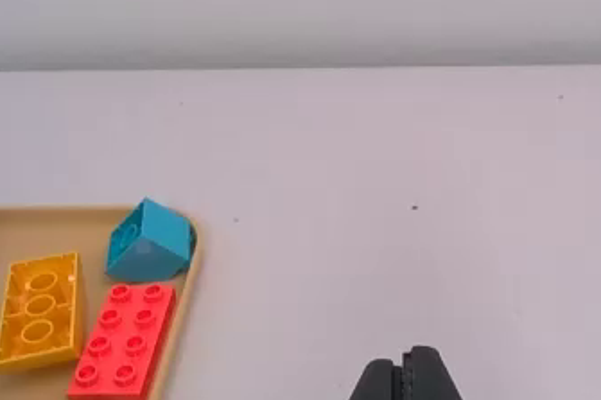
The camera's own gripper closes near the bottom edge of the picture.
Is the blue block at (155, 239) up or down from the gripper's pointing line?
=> In the gripper frame, pointing straight at the blue block at (155, 239) requires the gripper to move down.
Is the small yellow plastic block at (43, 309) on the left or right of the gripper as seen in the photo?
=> Going by the photo, left.
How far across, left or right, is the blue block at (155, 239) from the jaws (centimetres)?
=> It's 12.3 cm left.
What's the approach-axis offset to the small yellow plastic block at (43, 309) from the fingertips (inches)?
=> Roughly 7.1 in.
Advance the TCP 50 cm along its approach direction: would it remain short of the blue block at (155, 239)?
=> No
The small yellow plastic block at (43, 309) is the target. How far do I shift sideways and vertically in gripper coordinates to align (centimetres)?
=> It's 16.3 cm left and 13.8 cm down in the gripper's frame.
